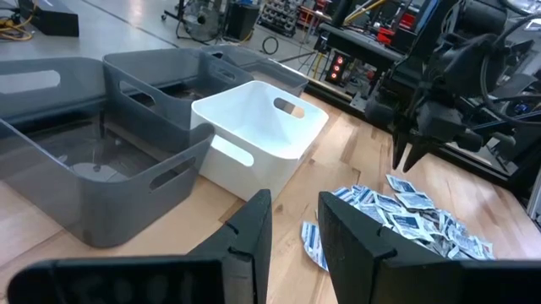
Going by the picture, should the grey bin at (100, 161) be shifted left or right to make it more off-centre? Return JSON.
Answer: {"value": "left"}
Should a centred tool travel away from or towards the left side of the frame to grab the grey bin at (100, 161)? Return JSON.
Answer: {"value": "towards"}
